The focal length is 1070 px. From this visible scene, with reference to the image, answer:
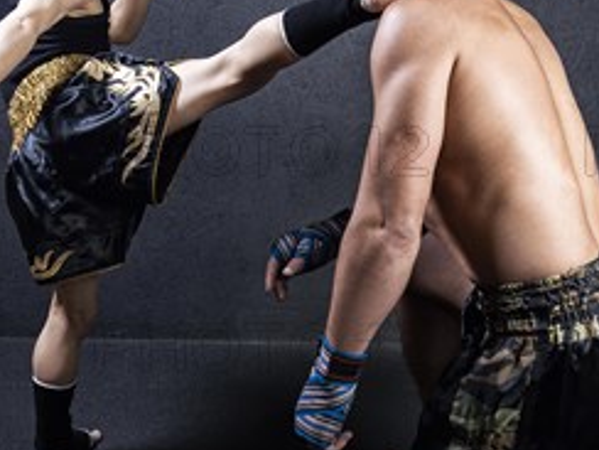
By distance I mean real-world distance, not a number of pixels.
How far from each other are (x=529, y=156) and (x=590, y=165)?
35 centimetres

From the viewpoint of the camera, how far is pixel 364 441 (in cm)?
239

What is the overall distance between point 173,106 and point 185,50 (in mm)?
729

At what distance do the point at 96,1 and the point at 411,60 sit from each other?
28.4 inches

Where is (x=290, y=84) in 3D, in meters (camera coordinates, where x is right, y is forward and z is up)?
(-0.02, 2.73, 0.36)

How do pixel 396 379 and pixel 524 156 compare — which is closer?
pixel 524 156

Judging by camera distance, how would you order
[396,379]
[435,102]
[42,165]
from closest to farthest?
[435,102]
[42,165]
[396,379]

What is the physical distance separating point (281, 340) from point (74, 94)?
44.5 inches

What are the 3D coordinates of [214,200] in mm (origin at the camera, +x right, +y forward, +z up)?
(-221, 2801, 64)

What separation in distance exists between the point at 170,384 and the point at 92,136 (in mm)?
895

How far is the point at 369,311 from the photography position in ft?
5.32

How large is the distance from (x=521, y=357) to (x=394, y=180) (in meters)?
0.35

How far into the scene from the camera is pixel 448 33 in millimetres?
1599

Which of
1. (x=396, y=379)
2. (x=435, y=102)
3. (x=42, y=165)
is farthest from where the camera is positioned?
(x=396, y=379)

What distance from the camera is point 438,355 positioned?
6.62 feet

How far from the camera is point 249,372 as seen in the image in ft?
8.93

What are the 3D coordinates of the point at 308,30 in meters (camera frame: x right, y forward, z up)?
(0.02, 1.84, 0.33)

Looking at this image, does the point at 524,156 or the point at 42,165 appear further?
the point at 42,165

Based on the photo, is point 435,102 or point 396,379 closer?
point 435,102

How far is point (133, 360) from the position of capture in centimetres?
279

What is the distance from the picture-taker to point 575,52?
106 inches

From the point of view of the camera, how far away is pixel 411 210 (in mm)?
1579

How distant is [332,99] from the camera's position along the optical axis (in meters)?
2.73
